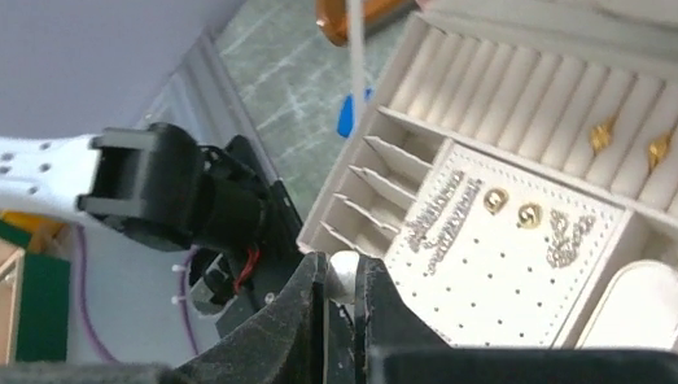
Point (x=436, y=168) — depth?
I'd say 31.1 cm.
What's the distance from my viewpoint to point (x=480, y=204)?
It's about 28.8 cm away.
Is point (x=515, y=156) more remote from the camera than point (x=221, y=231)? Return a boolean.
false
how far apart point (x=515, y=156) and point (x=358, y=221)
The distance is about 11.3 cm.
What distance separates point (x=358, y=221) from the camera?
Close to 35.6 cm.
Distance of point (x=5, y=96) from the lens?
It's roughly 66.9 cm from the lens.
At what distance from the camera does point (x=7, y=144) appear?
Its depth is about 43.1 cm.
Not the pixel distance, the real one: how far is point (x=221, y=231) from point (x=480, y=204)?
I get 25.0 cm.
